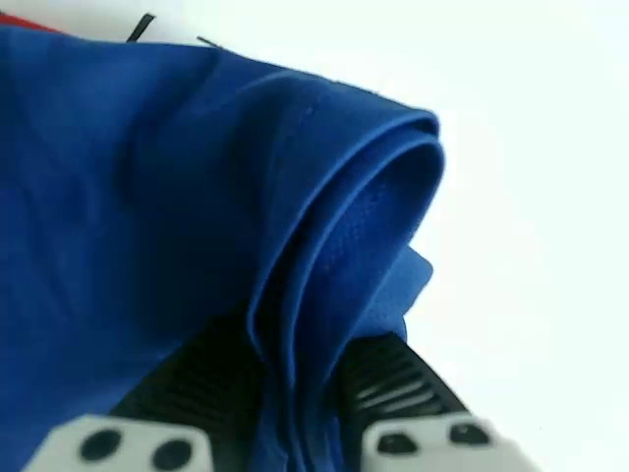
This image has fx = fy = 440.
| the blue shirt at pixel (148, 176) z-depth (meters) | 0.143 |
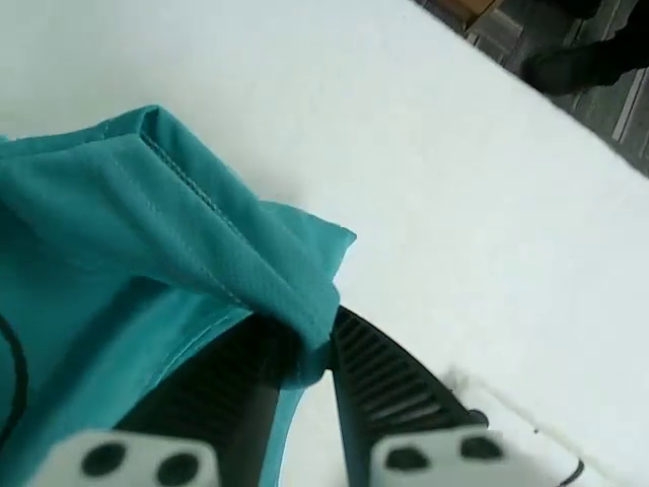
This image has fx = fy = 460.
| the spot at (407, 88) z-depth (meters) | 0.241 |
